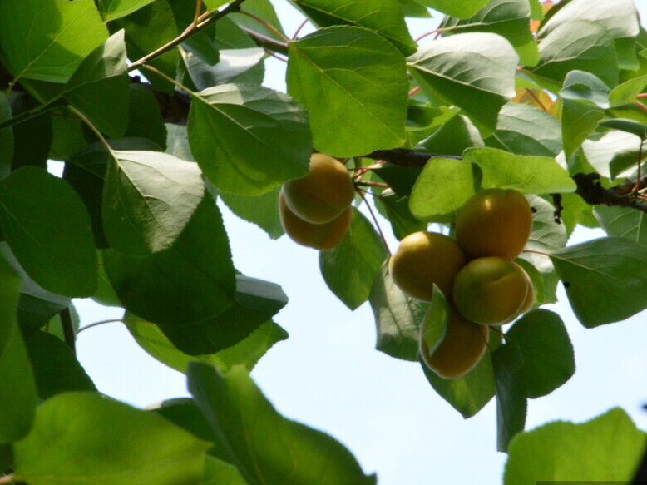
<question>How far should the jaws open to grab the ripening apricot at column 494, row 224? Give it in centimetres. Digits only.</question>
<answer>4.1</answer>
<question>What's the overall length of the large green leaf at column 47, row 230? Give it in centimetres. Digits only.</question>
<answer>6.6</answer>
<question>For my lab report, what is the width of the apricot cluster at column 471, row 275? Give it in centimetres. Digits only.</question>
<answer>7.4</answer>
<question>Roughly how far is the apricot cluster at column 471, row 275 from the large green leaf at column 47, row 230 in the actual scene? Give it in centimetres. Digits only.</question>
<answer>21.3</answer>
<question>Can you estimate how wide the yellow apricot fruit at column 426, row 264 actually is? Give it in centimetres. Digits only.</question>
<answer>3.8</answer>
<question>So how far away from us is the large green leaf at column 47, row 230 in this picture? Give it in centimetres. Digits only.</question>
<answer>55.9</answer>
